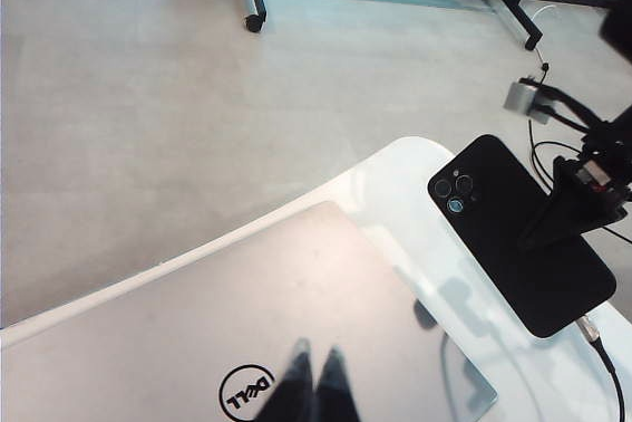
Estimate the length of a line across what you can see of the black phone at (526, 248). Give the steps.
True span ≈ 16.8 cm
Edge pixels: (453, 159), (581, 315)
Span in the image = sqrt((581 - 453)^2 + (315 - 159)^2) = 202 px
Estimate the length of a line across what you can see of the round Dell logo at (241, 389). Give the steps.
True span ≈ 3.2 cm
Edge pixels: (224, 379), (263, 403)
Span in the image = sqrt((263 - 224)^2 + (403 - 379)^2) = 46 px
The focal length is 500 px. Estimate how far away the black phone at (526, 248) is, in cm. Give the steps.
Distance from the camera = focal length * true span / span in the image = 500 * 16.8 / 202 = 41.6 cm
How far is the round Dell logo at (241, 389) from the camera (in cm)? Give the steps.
Distance from the camera = focal length * true span / span in the image = 500 * 3.2 / 46 = 34.8 cm
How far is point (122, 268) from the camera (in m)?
1.12
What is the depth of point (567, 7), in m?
2.78
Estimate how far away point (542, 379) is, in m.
0.45
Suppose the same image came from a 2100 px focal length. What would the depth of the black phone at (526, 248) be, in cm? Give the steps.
Distance from the camera = focal length * true span / span in the image = 2100 * 16.8 / 202 = 174.7 cm
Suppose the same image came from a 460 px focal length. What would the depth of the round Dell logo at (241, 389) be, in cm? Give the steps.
Distance from the camera = focal length * true span / span in the image = 460 * 3.2 / 46 = 32.0 cm
